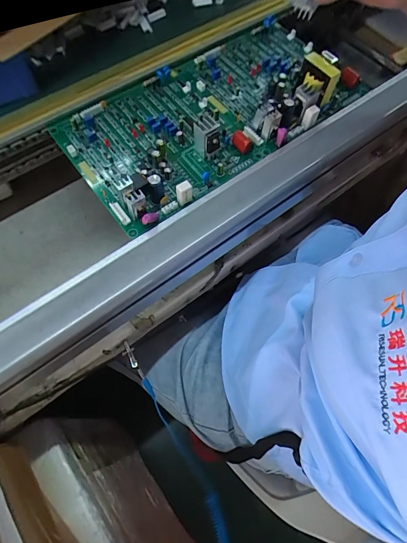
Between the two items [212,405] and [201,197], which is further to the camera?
[212,405]

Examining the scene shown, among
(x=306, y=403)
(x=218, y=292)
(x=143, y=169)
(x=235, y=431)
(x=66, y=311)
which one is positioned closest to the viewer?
(x=66, y=311)

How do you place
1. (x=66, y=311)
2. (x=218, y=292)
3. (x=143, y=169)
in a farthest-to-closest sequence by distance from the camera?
(x=218, y=292), (x=143, y=169), (x=66, y=311)

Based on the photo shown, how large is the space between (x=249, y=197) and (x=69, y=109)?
249 millimetres

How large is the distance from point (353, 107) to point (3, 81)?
410 mm

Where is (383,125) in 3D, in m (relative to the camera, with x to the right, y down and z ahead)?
(0.223, -0.181, 0.411)

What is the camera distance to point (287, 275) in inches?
16.80

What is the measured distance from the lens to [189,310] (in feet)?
1.594

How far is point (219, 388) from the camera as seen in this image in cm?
45.3

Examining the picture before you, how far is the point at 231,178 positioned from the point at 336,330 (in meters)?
0.201

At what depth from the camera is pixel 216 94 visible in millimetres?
417

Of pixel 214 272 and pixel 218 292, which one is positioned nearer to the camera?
pixel 214 272

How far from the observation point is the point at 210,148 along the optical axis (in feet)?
1.184

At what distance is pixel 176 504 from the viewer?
3.002 feet

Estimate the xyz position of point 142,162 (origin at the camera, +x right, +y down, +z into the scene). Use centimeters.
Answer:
(-6.7, -12.0, 36.8)

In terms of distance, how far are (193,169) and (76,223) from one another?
0.643 feet

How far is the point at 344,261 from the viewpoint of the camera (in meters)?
0.279

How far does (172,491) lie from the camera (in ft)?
3.020

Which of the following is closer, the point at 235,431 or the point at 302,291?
the point at 302,291

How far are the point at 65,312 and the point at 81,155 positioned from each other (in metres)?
0.186

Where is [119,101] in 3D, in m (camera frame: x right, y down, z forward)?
(-0.104, -0.210, 0.411)

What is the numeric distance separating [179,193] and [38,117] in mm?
214

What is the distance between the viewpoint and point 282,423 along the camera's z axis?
36.8 centimetres
